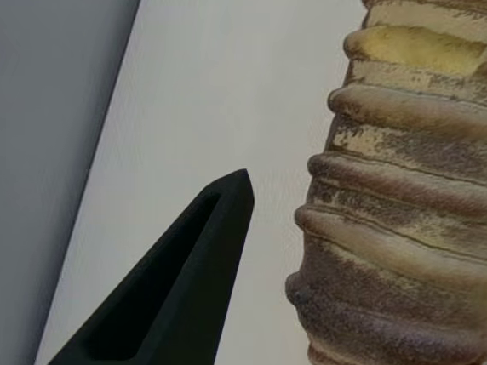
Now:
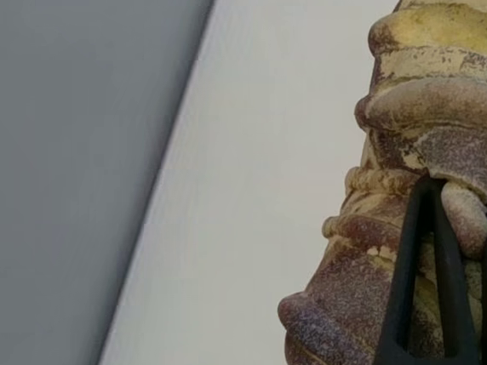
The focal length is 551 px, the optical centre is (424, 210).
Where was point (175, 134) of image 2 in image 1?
[116, 95]
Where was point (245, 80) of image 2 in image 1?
[197, 32]
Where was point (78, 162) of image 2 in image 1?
out of view
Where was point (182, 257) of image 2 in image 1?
[126, 240]
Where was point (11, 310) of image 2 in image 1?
out of view
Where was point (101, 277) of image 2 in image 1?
[30, 264]
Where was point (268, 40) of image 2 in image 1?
out of view
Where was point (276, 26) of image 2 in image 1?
out of view
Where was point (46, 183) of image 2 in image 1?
out of view
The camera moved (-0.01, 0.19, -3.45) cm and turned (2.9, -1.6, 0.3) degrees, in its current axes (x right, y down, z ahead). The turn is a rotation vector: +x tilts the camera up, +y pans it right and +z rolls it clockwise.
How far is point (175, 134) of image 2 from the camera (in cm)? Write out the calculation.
Match in image 1: (116, 95)
Lens distortion: small
Corrected for the turn = (116, 95) rotated by (-2.9, 1.6, -0.3) degrees = (138, 127)
Disparity in x = 138 − 175 = -37 px
Pixels from centre = 138 − 424 = -286 px
Depth = (focal length × move right − pixels from centre × move ahead) ÷ disparity = (551 × (-0.01) − (-286) × (-3.45)) ÷ (-37) = (-5.51 − 986.7) ÷ (-37) = -992.21 ÷ (-37) = 26.8 cm
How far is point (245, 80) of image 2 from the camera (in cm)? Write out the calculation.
Match in image 1: (197, 32)
Lens distortion: small
Corrected for the turn = (197, 32) rotated by (-2.9, 1.6, -0.3) degrees = (217, 65)
Disparity in x = 217 − 245 = -28 px
Pixels from centre = 217 − 424 = -207 px
Depth = (focal length × move right − pixels from centre × move ahead) ÷ disparity = (551 × (-0.01) − (-207) × (-3.45)) ÷ (-28) = (-5.51 − 714.15) ÷ (-28) = -719.66 ÷ (-28) = 25.7 cm
